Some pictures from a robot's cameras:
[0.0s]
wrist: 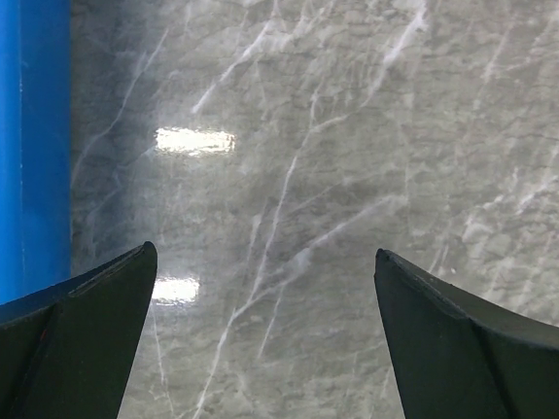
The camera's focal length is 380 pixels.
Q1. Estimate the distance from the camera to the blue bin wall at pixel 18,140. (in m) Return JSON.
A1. {"answer_m": 0.142}

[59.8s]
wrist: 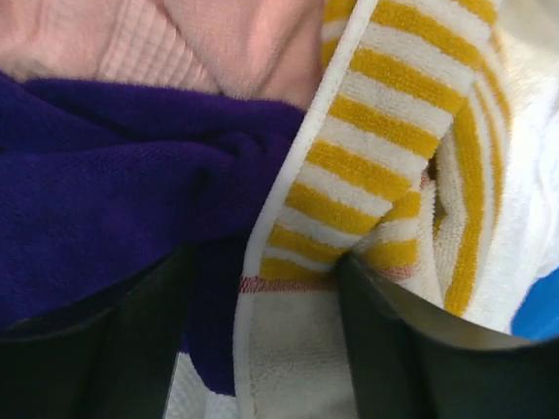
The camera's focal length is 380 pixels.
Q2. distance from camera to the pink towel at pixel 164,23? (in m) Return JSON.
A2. {"answer_m": 0.117}

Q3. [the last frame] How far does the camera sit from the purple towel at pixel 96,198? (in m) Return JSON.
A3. {"answer_m": 0.125}

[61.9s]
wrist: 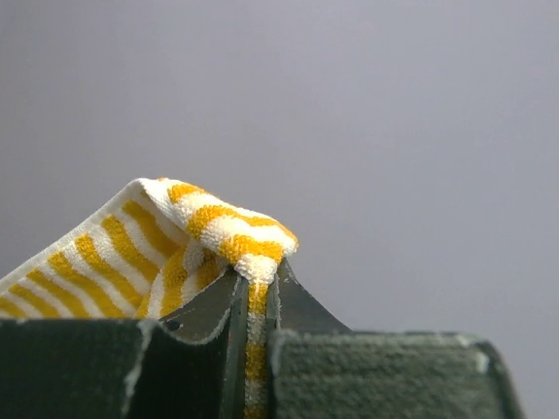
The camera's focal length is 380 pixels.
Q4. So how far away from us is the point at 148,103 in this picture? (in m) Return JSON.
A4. {"answer_m": 0.419}

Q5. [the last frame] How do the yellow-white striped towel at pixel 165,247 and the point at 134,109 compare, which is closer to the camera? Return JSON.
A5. {"answer": "yellow-white striped towel at pixel 165,247"}

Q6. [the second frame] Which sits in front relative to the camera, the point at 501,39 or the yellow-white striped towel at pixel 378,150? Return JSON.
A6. {"answer": "yellow-white striped towel at pixel 378,150"}

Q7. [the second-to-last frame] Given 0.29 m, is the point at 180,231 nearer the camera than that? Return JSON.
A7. {"answer": true}

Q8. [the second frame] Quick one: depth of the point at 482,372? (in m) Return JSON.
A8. {"answer_m": 0.047}

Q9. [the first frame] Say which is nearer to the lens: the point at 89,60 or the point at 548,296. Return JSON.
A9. {"answer": "point at 89,60"}

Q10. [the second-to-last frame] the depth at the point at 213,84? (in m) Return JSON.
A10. {"answer_m": 0.131}

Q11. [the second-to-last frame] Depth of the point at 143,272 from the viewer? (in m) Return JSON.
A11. {"answer_m": 0.113}

